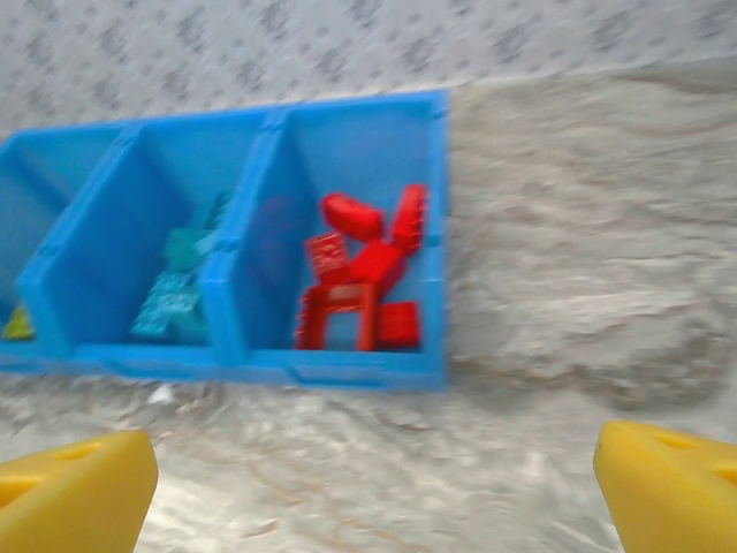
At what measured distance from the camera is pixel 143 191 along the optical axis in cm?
43.9

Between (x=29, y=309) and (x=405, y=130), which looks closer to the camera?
(x=29, y=309)

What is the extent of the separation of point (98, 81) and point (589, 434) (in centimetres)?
75.4

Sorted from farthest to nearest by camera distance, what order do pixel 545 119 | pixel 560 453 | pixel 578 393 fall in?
pixel 545 119
pixel 578 393
pixel 560 453

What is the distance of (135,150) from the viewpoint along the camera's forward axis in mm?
430

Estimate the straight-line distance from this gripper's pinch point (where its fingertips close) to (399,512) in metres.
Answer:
0.240

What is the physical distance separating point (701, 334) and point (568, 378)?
107 millimetres

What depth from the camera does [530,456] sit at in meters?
0.306

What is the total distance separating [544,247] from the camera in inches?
16.04

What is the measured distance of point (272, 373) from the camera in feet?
1.075

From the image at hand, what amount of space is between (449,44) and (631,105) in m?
0.227

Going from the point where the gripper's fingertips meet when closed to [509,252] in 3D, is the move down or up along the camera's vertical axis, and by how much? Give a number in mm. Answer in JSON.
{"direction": "up", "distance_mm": 57}

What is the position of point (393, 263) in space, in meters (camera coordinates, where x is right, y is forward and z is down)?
(0.020, 0.385, -0.012)

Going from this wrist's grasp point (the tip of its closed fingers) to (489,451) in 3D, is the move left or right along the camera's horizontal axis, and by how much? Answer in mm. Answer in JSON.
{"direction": "right", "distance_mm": 83}

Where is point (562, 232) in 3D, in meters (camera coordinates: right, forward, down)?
(0.178, 0.414, -0.041)

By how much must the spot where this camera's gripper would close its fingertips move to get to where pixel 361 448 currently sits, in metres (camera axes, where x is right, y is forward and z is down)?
(-0.008, 0.236, 0.090)

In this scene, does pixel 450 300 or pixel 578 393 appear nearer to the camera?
pixel 578 393

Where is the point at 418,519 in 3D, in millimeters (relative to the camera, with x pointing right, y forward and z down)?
(32, 295, 160)

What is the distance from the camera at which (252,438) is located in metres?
0.347

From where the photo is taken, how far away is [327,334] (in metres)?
0.385

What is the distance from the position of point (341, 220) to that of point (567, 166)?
24.1cm

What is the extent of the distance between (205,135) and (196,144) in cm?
1.8

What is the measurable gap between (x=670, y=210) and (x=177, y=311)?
45.0 centimetres

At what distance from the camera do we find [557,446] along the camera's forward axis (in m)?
0.307

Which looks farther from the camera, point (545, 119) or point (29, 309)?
point (545, 119)

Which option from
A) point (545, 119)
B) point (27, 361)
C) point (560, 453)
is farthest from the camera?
point (545, 119)

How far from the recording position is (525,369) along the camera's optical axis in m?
0.343
